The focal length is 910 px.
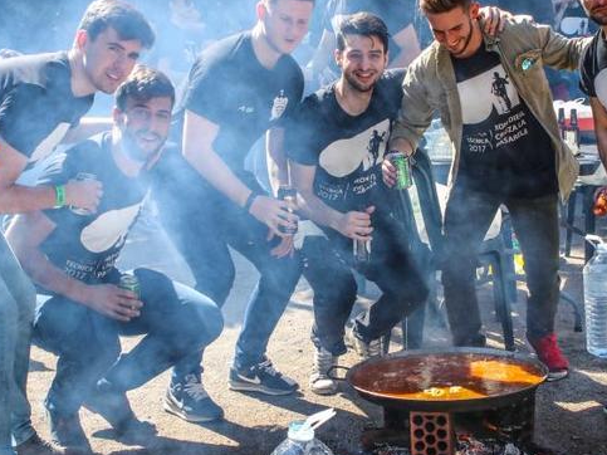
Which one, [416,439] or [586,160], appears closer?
[416,439]

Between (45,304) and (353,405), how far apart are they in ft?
5.72

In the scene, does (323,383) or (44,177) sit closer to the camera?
(44,177)

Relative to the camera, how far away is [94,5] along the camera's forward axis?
13.4ft

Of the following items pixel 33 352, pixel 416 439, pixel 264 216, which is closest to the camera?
pixel 416 439

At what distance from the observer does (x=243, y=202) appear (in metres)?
4.96

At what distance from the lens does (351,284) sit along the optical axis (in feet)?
17.3

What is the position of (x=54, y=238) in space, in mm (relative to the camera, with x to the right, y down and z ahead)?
(-1177, 49, 4380)

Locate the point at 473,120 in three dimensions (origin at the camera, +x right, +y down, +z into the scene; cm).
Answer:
(95, -60, 505)

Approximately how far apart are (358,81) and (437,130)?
2.68 m

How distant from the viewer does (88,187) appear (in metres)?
3.73

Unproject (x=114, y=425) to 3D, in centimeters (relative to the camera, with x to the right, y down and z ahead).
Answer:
(-95, 100, 470)

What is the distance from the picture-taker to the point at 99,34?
3.97m

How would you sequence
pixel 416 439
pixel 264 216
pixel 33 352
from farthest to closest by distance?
pixel 33 352 → pixel 264 216 → pixel 416 439

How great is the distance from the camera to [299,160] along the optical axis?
526 centimetres

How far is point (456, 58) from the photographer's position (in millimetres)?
4972

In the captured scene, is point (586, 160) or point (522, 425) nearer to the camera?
point (522, 425)

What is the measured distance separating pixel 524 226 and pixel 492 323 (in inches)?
56.4

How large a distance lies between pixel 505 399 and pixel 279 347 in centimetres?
265

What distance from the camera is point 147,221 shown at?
10.3 m

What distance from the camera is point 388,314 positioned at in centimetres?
523

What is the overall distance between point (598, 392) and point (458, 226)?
1202 mm

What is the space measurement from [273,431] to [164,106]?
1.73 metres
